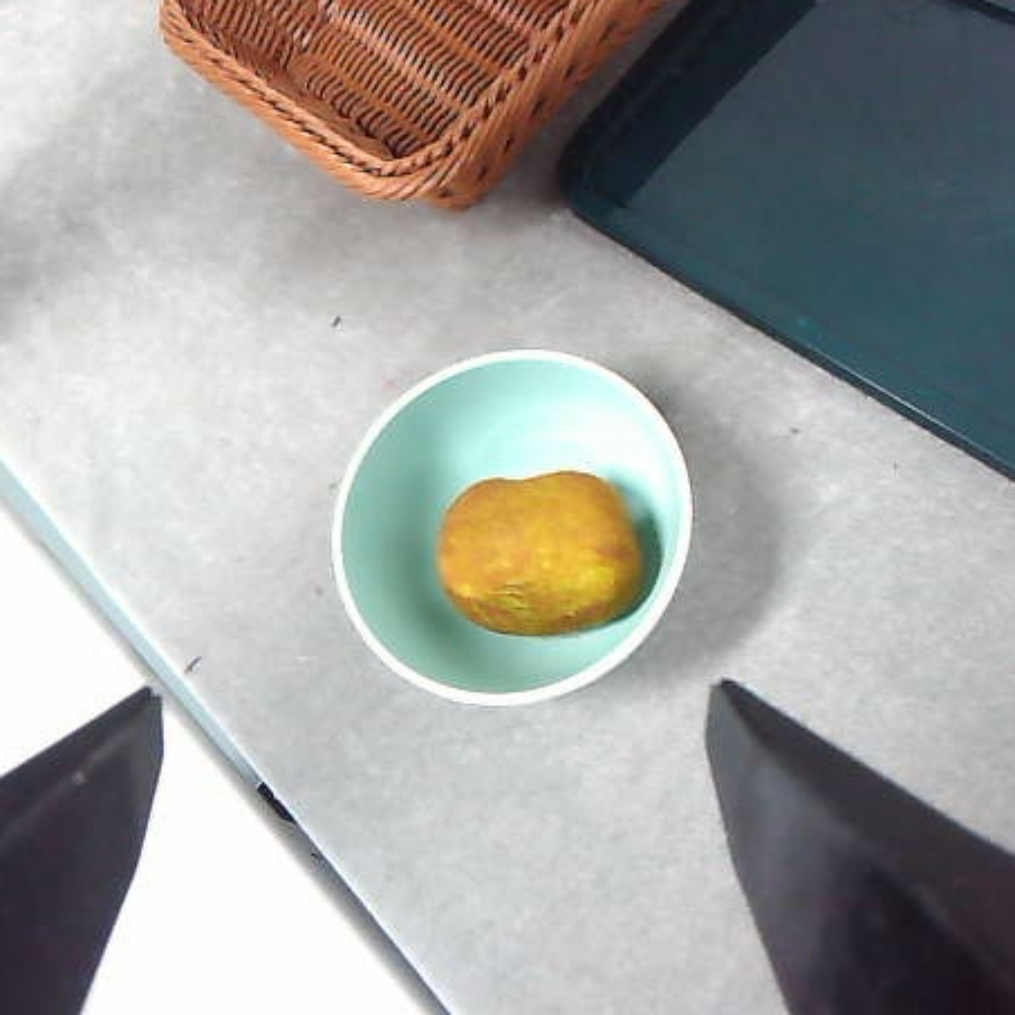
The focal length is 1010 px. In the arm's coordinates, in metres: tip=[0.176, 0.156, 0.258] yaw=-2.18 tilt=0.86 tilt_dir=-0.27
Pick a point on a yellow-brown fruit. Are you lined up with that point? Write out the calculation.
Yellow-brown fruit: at (541, 552)
Spot straight below the gripper: (694, 858)
Error right in the picture ≈ -0.034 m
Error up in the picture ≈ 0.090 m
Picture right, in the arm's axes = (cos(yaw), sin(yaw)) = (cos(-2.18), sin(-2.18)) = (-0.572, -0.820)
Picture up, in the arm's axes = (-sin(yaw), cos(yaw)) = (0.820, -0.572)
Move = error right × picture right + error up × picture up = -0.034 × (-0.572, -0.820) + 0.090 × (0.820, -0.572) = (0.093, -0.024) m
New position = tip + move = (0.176, 0.156) + (0.093, -0.024) = (0.269, 0.132) m
Length of the move = √(0.093² + (-0.024)²) = 0.096 m
Lined up (within 0.02 m)? 0.096 ≥ 0.02, so no
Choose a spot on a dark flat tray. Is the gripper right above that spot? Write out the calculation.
Dark flat tray: at (888, 187)
Spot straight below the gripper: (694, 858)
Error right in the picture ≈ 0.094 m
Error up in the picture ≈ 0.231 m
Picture right, in the arm's axes = (cos(yaw), sin(yaw)) = (cos(-2.18), sin(-2.18)) = (-0.572, -0.820)
Picture up, in the arm's axes = (-sin(yaw), cos(yaw)) = (0.820, -0.572)
Move = error right × picture right + error up × picture up = 0.094 × (-0.572, -0.820) + 0.231 × (0.820, -0.572) = (0.136, -0.209) m
New position = tip + move = (0.176, 0.156) + (0.136, -0.209) = (0.312, -0.053) m
Length of the move = √(0.136² + (-0.209)²) = 0.249 m
Lined up (within 0.02 m)? 0.249 ≥ 0.02, so no
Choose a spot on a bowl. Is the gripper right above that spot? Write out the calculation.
Bowl: at (373, 500)
Spot straight below the gripper: (694, 858)
Error right in the picture ≈ -0.091 m
Error up in the picture ≈ 0.112 m
Picture right, in the arm's axes = (cos(yaw), sin(yaw)) = (cos(-2.18), sin(-2.18)) = (-0.572, -0.820)
Picture up, in the arm's axes = (-sin(yaw), cos(yaw)) = (0.820, -0.572)
Move = error right × picture right + error up × picture up = -0.091 × (-0.572, -0.820) + 0.112 × (0.820, -0.572) = (0.144, 0.011) m
New position = tip + move = (0.176, 0.156) + (0.144, 0.011) = (0.320, 0.167) m
Length of the move = √(0.144² + 0.011²) = 0.144 m
Lined up (within 0.02 m)? 0.144 ≥ 0.02, so no
